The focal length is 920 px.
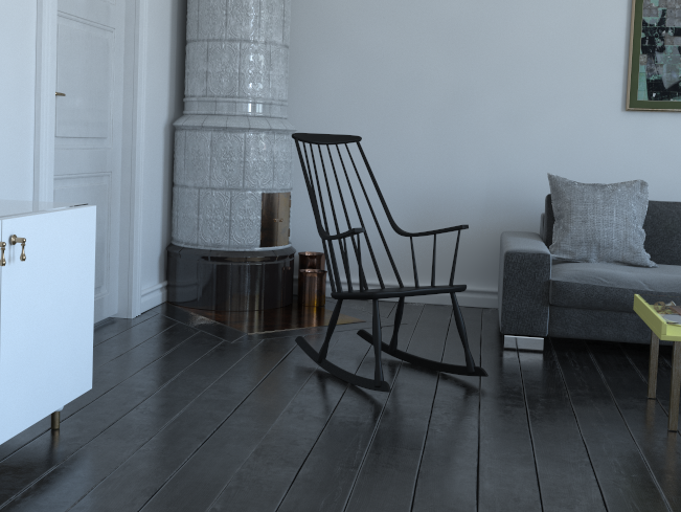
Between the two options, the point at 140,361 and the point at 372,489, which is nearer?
the point at 372,489

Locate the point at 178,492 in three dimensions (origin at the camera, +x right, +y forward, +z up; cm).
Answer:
(-44, 256, -64)

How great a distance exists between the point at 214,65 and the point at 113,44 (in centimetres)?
69

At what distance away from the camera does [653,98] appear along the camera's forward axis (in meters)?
5.33

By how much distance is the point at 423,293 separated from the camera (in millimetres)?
3701

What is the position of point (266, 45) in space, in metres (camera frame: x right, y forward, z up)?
(-0.42, 5.12, 1.18)

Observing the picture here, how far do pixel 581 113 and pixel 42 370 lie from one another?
146 inches

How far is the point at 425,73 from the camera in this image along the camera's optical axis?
18.1 feet

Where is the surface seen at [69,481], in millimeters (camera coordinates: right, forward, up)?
(-755, 2603, -624)

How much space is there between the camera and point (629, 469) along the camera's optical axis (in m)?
2.89

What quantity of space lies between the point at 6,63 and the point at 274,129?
6.28ft

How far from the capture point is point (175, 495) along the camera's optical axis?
8.32 feet

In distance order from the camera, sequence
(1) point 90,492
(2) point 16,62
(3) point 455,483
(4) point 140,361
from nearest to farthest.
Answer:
(1) point 90,492, (3) point 455,483, (2) point 16,62, (4) point 140,361

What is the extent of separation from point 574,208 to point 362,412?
205 centimetres

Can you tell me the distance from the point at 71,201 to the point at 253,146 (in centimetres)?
122

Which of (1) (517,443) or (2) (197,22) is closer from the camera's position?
(1) (517,443)

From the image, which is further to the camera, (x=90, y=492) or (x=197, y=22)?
(x=197, y=22)

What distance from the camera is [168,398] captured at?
3.44 meters

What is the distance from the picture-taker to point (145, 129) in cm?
493

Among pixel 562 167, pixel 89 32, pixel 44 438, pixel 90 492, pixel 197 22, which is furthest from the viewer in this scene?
pixel 562 167

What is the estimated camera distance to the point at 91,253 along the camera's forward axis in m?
3.01

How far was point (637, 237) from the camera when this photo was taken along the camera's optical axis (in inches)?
188

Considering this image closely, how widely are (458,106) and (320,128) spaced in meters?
0.86
